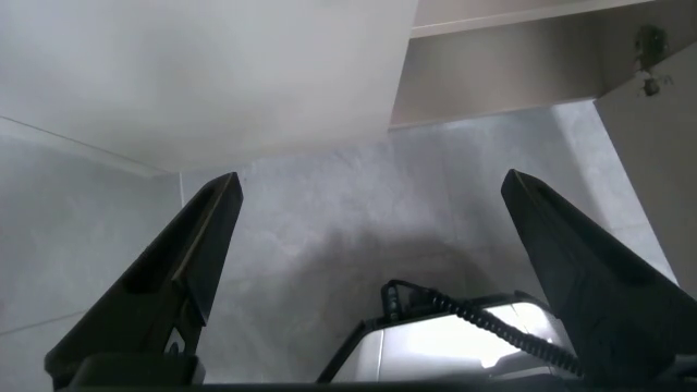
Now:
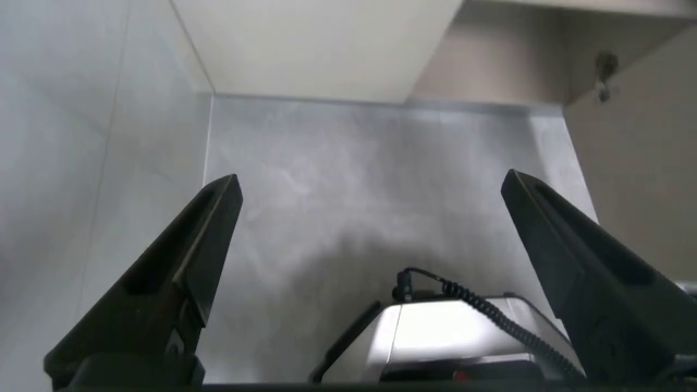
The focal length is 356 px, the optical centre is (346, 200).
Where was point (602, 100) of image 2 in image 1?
[648, 93]
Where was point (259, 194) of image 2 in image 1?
[245, 259]
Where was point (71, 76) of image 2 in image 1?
out of view
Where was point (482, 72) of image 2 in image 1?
[482, 74]
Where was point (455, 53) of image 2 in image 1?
[444, 57]
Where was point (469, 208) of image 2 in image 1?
[487, 236]
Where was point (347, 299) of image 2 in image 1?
hidden
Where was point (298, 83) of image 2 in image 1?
[254, 143]
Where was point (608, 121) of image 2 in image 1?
[657, 121]
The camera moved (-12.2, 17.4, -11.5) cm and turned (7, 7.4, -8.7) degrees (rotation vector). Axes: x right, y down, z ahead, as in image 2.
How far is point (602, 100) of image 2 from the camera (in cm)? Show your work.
In image 1: (648, 93)
Lens distortion: small
Without the rotation = (648, 93) rotated by (-7, -7.4, 8.7) degrees = (579, 184)
Shift in y = 184 - 100 = 84 px
Pixels from centre = 184 - 200 = -16 px
Depth = (focal length × move down - pixels from centre × move ahead) / shift = (356 × 17.4 - (-16) × (-11.5)) / 84 = (6194.4 - 184) / 84 = 6010.4 / 84 = 71.6 cm
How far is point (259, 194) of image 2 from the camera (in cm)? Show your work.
In image 1: (245, 259)
Lens distortion: small
Without the rotation = (245, 259) rotated by (-7, -7.4, 8.7) degrees = (178, 288)
Shift in y = 288 - 194 = 94 px
Pixels from centre = 288 - 200 = 88 px
Depth = (focal length × move down - pixels from centre × move ahead) / shift = (356 × 17.4 - 88 × (-11.5)) / 94 = (6194.4 - (-1012)) / 94 = 7206.4 / 94 = 76.7 cm
